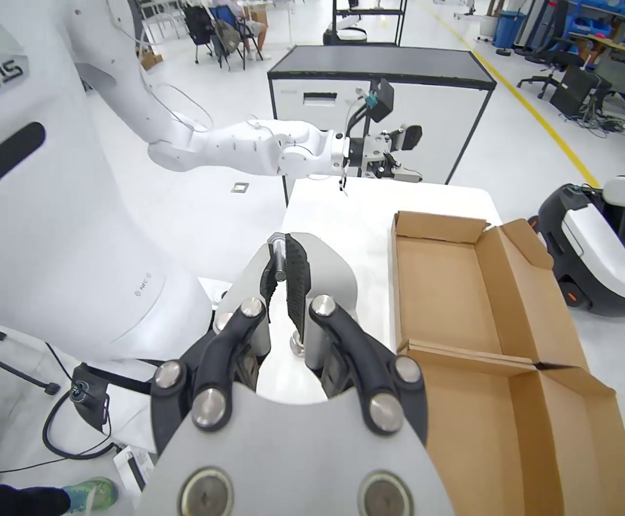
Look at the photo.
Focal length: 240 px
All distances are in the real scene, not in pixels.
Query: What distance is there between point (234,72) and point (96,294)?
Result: approx. 185.0 inches
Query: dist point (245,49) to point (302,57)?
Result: approx. 167.1 inches
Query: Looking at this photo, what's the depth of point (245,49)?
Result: approx. 158.3 inches
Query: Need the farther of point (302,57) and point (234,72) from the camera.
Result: point (234,72)
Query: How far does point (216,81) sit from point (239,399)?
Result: approx. 181.8 inches
